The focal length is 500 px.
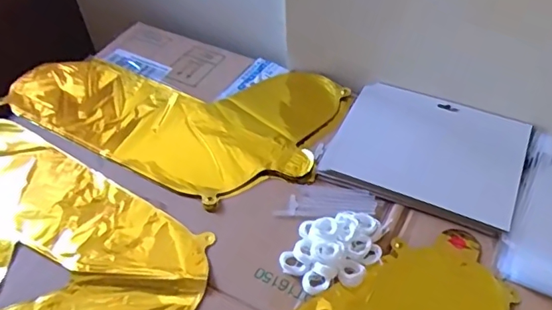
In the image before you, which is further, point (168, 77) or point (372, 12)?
point (168, 77)

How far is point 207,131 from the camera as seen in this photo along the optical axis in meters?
0.62

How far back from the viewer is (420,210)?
522 millimetres

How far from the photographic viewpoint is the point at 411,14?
630mm

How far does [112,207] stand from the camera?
1.755 feet

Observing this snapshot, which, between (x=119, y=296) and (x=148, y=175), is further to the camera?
(x=148, y=175)

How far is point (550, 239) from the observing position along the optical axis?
474 mm

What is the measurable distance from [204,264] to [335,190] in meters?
0.16

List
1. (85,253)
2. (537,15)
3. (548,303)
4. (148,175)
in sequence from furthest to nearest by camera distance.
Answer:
(537,15) > (148,175) > (85,253) > (548,303)

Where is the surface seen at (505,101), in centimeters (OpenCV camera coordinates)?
(31.3, -7.3, 66.6)

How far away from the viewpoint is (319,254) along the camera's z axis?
47.1cm

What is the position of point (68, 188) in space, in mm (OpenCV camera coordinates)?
(-230, 37, 561)

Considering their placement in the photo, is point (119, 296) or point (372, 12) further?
point (372, 12)

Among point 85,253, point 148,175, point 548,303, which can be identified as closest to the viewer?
point 548,303

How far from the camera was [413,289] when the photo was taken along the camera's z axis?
45.5 cm

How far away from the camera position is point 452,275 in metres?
0.47

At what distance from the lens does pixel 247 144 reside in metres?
0.59

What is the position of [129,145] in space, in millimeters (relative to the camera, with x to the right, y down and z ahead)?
(-176, -12, 605)

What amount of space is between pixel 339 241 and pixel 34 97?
18.53 inches

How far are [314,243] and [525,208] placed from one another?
223 millimetres

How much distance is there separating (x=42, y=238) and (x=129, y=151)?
0.440ft

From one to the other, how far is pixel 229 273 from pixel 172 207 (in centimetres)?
10.8

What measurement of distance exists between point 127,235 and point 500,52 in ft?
1.70
